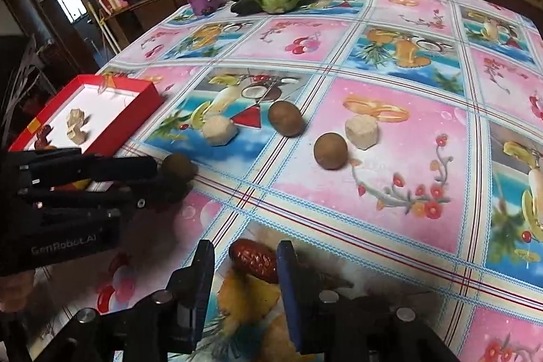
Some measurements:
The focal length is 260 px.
The physical width of the small round brown fruit @ (x=176, y=166) comes out to 2 cm.
Checking the brown ball @ (x=331, y=155) against the small round brown fruit @ (x=176, y=166), the one with less depth is the brown ball.
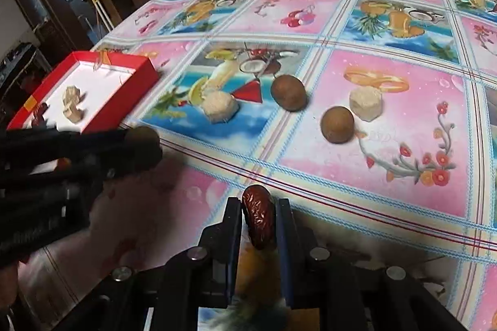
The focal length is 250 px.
The physical width of the brown ball @ (x=336, y=123) comes out to 2 cm.
Checking the brown ball @ (x=336, y=123) against the wrinkled reddish date @ (x=257, y=200), the one with less depth is the wrinkled reddish date.
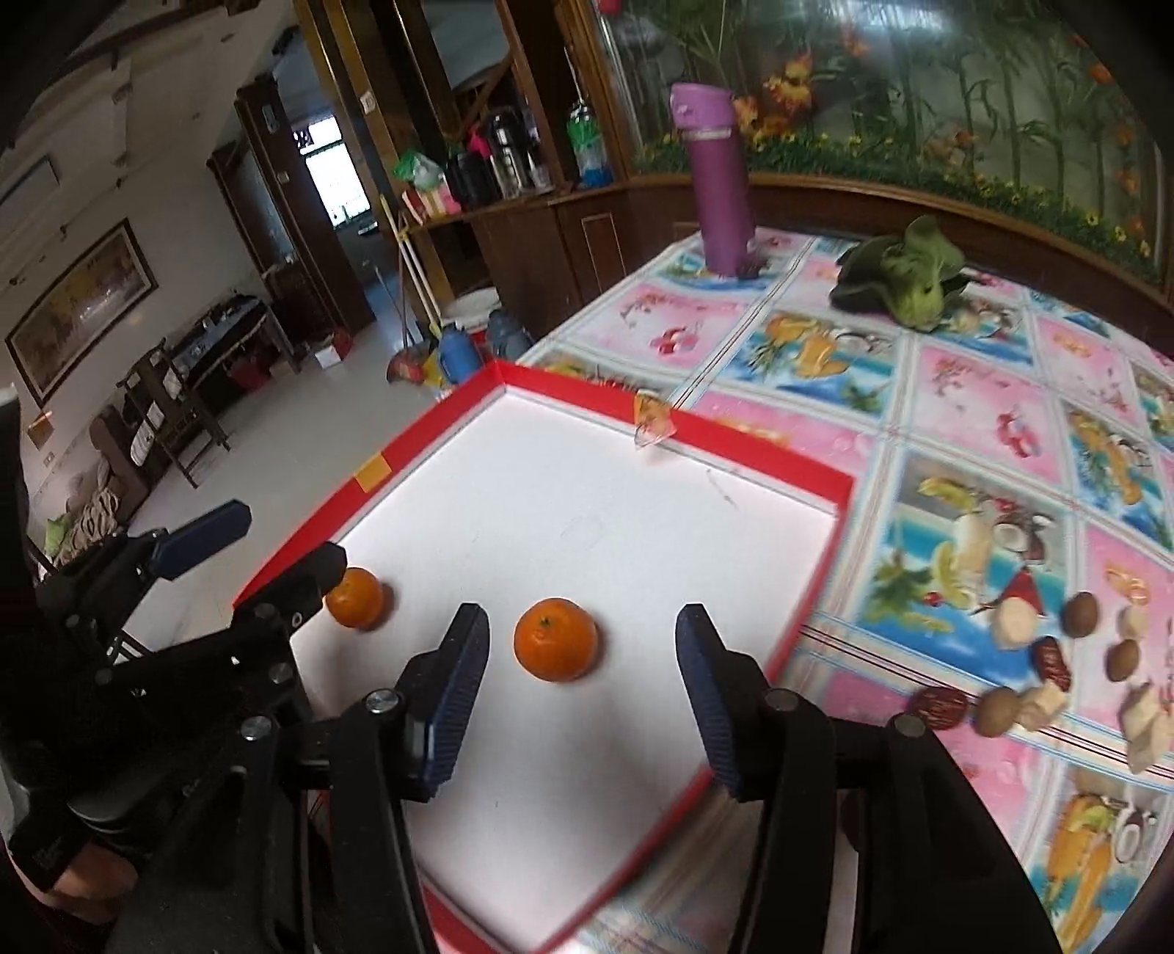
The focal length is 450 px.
The physical width of the small orange @ (x=556, y=641) comes out to 3 cm.
